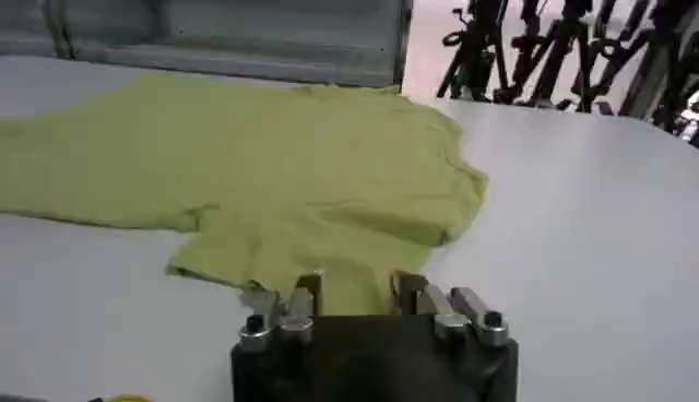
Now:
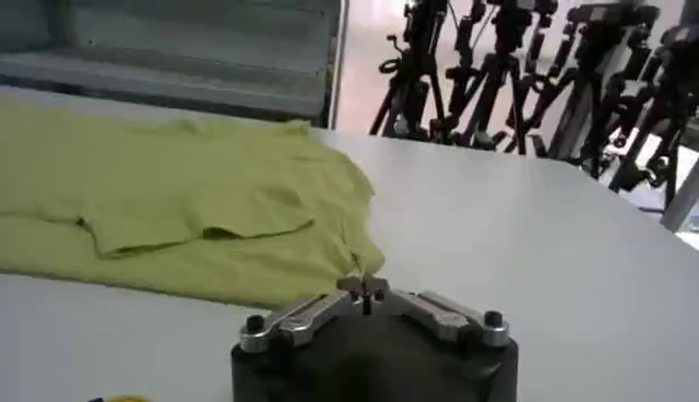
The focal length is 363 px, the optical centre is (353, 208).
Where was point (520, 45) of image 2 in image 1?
[590, 8]
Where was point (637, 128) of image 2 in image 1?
out of view
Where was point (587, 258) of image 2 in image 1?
[653, 188]
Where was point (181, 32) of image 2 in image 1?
[259, 17]
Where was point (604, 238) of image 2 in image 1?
[671, 176]
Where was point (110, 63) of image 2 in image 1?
[203, 49]
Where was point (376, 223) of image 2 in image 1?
[471, 161]
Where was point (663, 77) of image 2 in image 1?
out of view
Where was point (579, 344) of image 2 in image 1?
[644, 237]
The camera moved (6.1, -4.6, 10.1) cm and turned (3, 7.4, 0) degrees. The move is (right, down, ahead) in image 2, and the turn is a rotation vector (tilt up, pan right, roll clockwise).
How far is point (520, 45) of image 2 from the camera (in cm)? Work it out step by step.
In image 1: (590, 8)
Lens distortion: small
Corrected for the turn = (590, 8) rotated by (-3, -7.4, 0) degrees = (523, 45)
Shift in x = 523 - 520 = 3 px, too small to triangulate
Estimated depth: about 105.8 cm
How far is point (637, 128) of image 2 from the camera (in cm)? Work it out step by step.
In image 1: out of view, so can't triangulate
Estimated depth: about 123.2 cm
